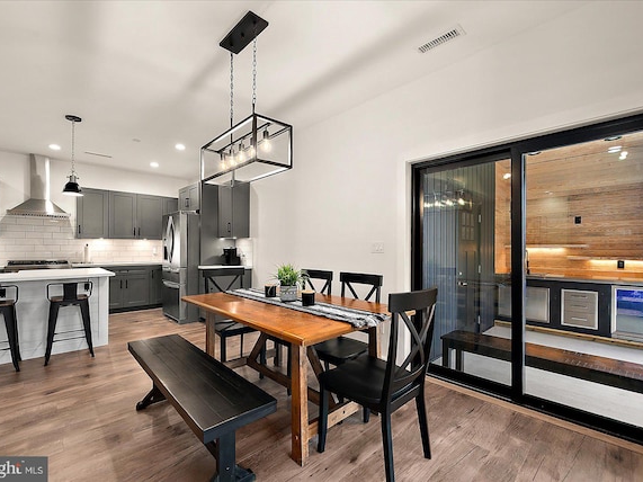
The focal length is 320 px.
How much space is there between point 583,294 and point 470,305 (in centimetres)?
132

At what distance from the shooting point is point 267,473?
1814 millimetres

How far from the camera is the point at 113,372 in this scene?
3310mm

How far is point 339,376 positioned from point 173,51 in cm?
288

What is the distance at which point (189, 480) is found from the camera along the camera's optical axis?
5.81ft

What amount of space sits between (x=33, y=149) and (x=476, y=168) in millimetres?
6744

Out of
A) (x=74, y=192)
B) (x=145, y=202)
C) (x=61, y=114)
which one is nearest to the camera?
(x=61, y=114)

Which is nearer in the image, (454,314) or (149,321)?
(454,314)

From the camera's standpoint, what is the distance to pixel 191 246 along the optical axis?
553 centimetres

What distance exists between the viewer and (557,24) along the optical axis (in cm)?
228

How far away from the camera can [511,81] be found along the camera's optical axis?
252 cm

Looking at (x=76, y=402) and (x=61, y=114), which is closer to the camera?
(x=76, y=402)

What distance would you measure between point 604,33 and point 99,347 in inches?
229

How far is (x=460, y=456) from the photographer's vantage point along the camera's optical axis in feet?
6.34

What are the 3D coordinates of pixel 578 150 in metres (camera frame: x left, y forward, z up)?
(-2.07, 2.53, 0.73)

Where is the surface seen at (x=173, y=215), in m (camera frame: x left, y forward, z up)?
(2.54, 5.60, 0.44)

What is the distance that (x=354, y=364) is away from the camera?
210 centimetres

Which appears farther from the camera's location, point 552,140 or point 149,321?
point 149,321

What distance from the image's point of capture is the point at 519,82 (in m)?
2.48

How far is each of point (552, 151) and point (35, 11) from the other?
3996 mm

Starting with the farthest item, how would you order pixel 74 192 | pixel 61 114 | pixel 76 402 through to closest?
pixel 74 192, pixel 61 114, pixel 76 402

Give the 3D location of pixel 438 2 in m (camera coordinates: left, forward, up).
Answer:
(-0.80, 2.16, 1.62)

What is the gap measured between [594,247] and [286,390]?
3.04 meters
